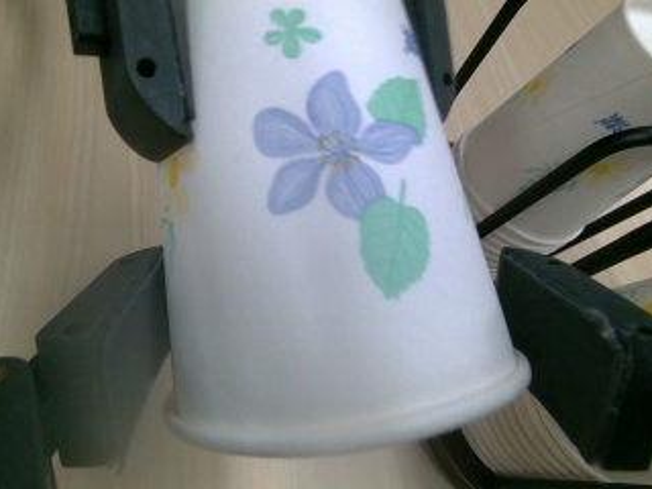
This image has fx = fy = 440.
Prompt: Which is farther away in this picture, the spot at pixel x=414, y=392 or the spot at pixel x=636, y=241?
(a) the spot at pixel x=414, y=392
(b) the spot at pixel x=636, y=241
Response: b

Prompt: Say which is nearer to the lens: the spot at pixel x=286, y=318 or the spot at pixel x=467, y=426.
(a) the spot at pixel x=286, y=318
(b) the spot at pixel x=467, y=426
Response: a

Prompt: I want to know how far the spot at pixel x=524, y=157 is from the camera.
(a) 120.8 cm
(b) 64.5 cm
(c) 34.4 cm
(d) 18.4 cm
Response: d

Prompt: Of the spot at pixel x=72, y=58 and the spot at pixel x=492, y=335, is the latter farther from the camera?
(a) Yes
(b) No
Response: b

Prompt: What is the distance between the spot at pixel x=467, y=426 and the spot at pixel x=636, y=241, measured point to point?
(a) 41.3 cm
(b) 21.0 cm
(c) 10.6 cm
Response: c

